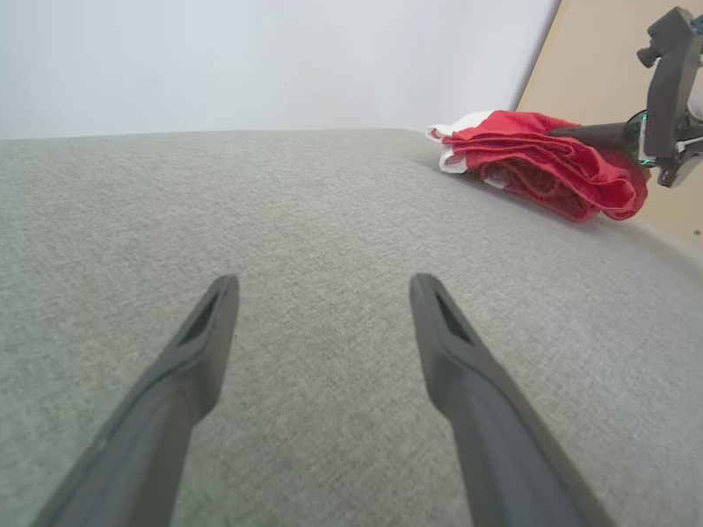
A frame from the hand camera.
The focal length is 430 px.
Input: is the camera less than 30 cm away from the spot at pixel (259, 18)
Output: no
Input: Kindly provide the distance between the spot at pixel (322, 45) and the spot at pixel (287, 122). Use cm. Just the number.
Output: 11.8
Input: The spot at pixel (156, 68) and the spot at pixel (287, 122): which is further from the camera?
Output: spot at pixel (287, 122)
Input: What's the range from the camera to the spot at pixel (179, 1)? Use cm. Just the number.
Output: 45.5
